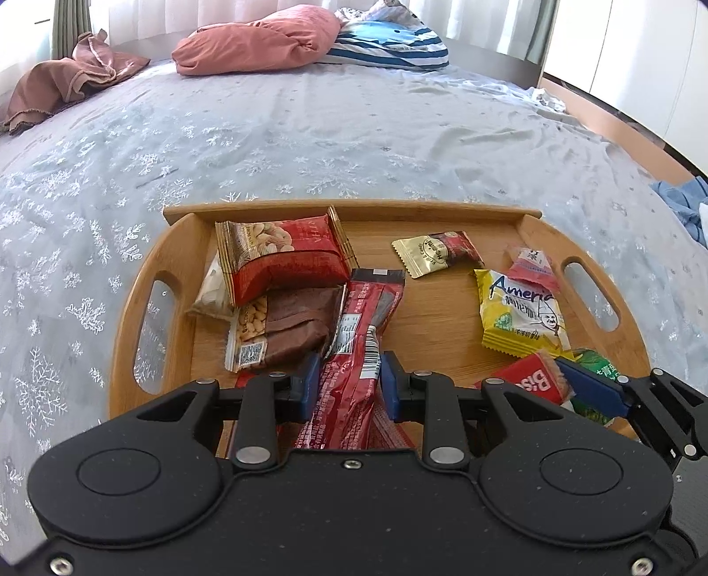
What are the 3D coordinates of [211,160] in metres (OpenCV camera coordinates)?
(-0.166, -0.139, 0.345)

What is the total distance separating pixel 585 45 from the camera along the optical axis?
2.713 feet

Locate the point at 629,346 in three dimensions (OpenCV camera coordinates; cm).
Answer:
(22.1, 5.3, 19.1)

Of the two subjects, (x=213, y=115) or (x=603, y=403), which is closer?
(x=603, y=403)

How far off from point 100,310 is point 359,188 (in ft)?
0.87

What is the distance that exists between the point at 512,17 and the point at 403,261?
170.2 cm

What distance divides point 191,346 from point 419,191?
27.4 cm

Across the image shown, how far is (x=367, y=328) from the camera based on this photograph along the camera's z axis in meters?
0.18

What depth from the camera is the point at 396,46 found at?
3.077 feet

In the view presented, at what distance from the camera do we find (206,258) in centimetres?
23.0

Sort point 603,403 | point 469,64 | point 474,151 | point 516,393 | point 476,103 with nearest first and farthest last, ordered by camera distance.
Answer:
point 516,393
point 603,403
point 474,151
point 476,103
point 469,64

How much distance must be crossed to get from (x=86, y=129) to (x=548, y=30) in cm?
186.3

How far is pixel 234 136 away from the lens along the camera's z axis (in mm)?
390

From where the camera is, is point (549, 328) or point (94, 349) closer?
point (94, 349)

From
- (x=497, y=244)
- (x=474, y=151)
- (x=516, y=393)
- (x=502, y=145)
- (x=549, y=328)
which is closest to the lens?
(x=516, y=393)

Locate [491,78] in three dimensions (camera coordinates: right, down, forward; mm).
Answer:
(704, -1022, 1348)

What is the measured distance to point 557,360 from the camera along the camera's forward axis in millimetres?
162

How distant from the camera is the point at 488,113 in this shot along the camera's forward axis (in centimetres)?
69.1

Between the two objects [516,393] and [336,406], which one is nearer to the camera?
[516,393]

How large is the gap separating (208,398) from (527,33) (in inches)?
75.30

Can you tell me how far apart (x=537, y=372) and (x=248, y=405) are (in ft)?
0.50

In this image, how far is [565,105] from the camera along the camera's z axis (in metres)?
1.07

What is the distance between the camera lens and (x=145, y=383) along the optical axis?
0.480ft
